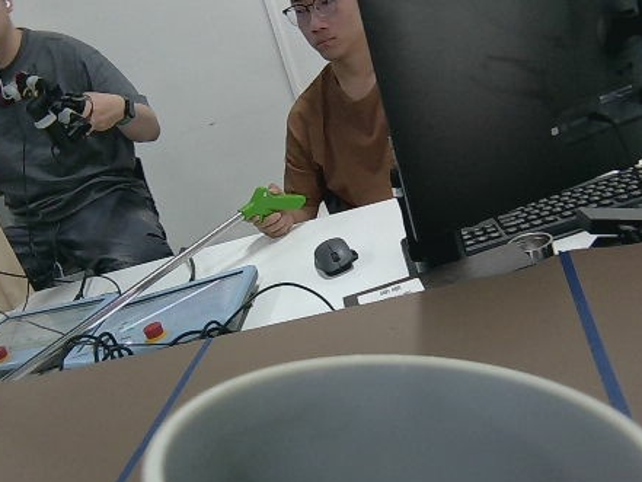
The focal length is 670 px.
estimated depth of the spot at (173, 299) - 117 cm
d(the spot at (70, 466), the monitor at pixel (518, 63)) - 60 cm
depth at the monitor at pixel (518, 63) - 71 cm
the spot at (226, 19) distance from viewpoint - 252 cm
